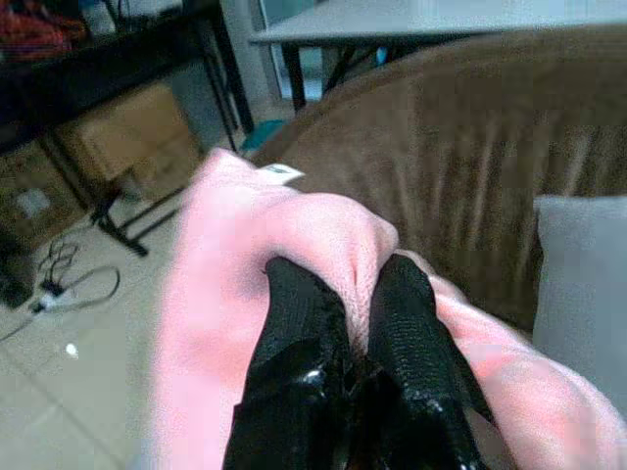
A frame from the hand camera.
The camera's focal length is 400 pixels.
**Where along the depth axis is the pink pillow @ (295, 255), counting from the camera? (Unit: centimeters)**
8.1

**Along the viewing direction, how far away is point (494, 85)? (Unit: centimeters)**
50.8

**please estimate depth for point (357, 298)
(Unit: centimeters)**
7.1

**How far is point (217, 371) to the pink pillow @ (295, 255)? (Unit: centimeters)**
5.2

**depth of point (217, 371)
(Unit: centimeters)**
11.2

**Depth ordering question: point (39, 19) in front of point (438, 108) relative to the camera?**
no

